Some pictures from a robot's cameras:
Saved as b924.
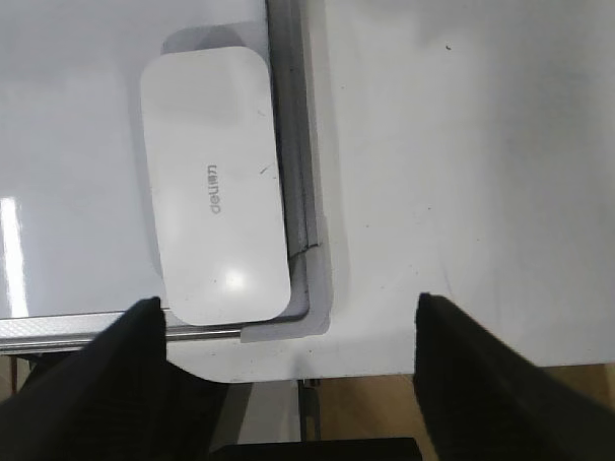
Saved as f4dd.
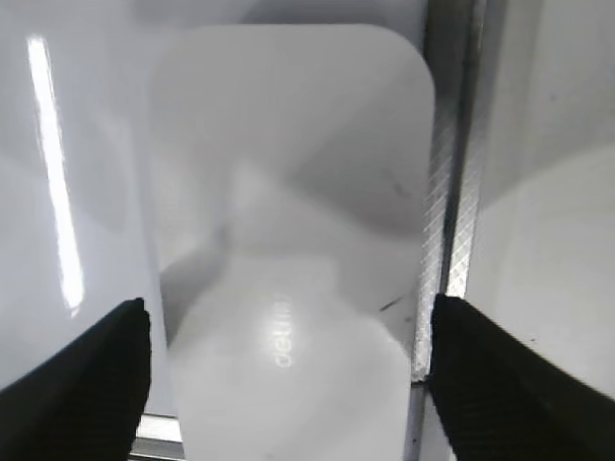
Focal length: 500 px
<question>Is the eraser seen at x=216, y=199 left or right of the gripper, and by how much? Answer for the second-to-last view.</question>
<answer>3.1 centimeters to the left.</answer>
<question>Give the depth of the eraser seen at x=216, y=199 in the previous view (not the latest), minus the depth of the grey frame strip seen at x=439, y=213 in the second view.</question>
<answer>9.7 centimeters.</answer>
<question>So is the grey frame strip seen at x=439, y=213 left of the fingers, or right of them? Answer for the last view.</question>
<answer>Right.</answer>
